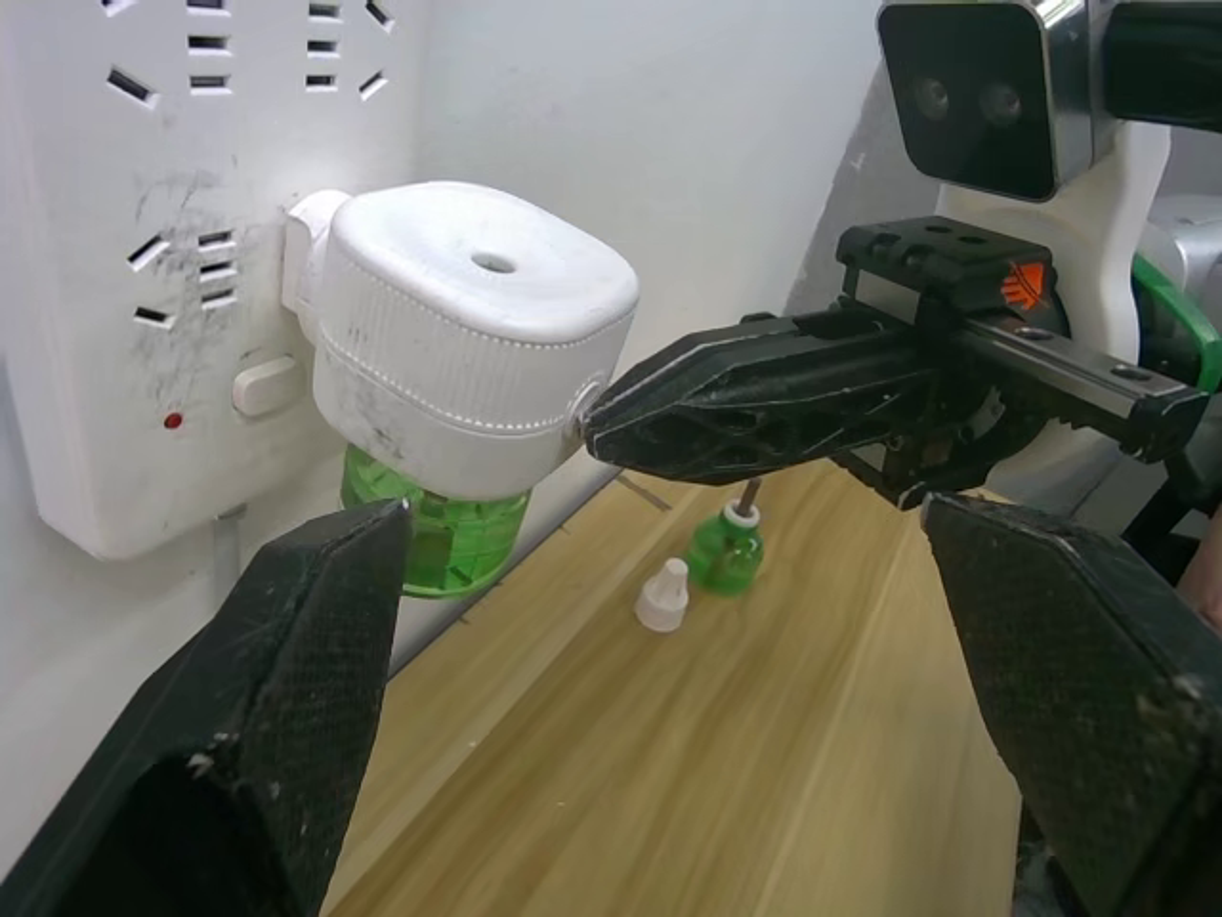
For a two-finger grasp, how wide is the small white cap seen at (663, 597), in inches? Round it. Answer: 1 inch.
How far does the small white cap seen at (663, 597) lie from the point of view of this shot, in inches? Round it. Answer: 16 inches.
